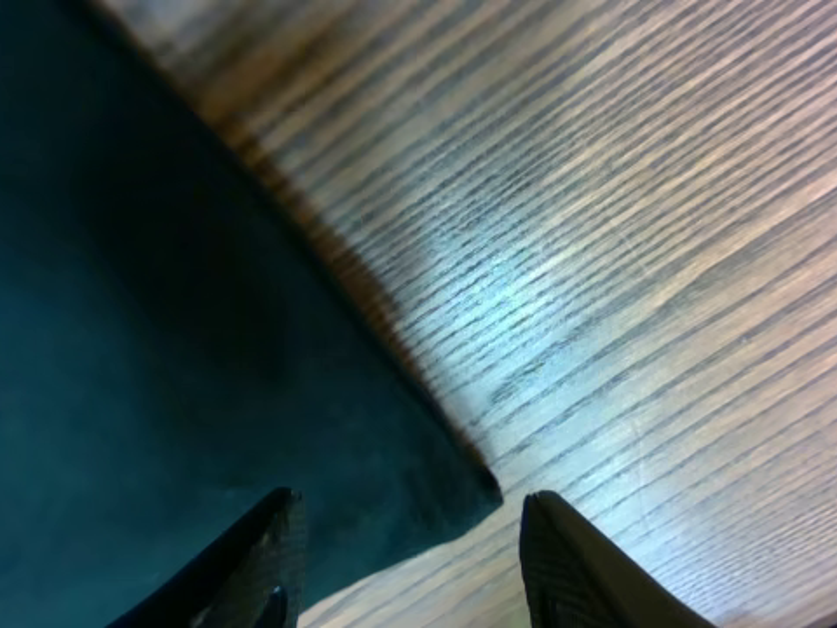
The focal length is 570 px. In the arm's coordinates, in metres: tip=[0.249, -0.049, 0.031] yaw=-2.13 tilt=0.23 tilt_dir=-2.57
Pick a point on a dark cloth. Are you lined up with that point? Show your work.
Dark cloth: pixel (128, 368)
Where the gripper would land: (376, 381)
Gap right in the picture ≈ -0.051 m
Gap up in the picture ≈ 0.010 m
Picture right, in the arm's axes = (cos(yaw), sin(yaw)) = (cos(-2.13), sin(-2.13)) = (-0.531, -0.848)
Picture up, in the arm's axes = (-sin(yaw), cos(yaw)) = (0.848, -0.531)
Move = gap right · picture right + gap up · picture up = -0.051 · (-0.531, -0.848) + 0.010 · (0.848, -0.531) = (0.036, 0.038) m
Target = tip + move = (0.249, -0.049) + (0.036, 0.038) = (0.285, -0.011) m
Length of the move = √(0.036² + 0.038²) = 0.052 m
Lined up (within 0.02 m)? 0.052 ≥ 0.02, so no
